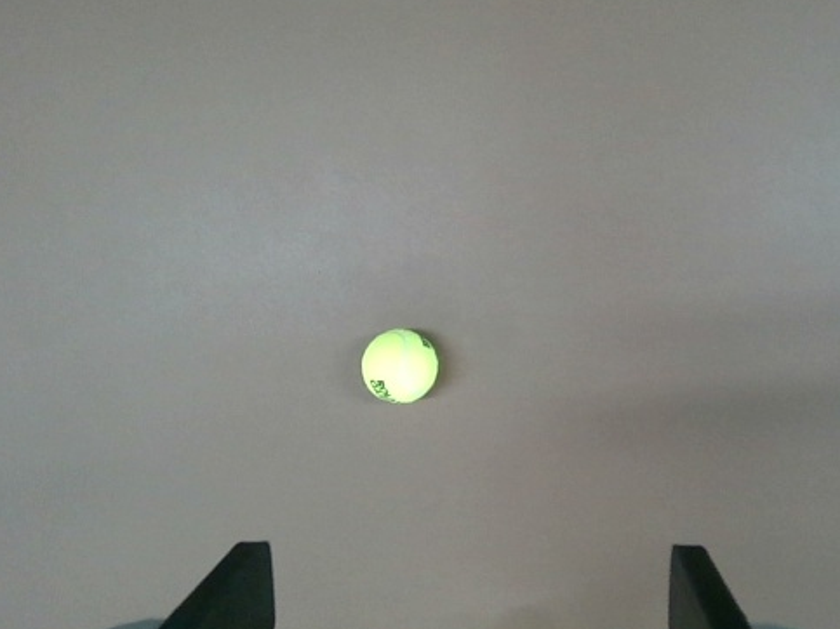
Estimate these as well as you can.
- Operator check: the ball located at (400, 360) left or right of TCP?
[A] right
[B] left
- [B]
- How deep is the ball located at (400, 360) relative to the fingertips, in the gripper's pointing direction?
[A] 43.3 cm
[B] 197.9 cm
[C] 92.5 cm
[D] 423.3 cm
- [A]
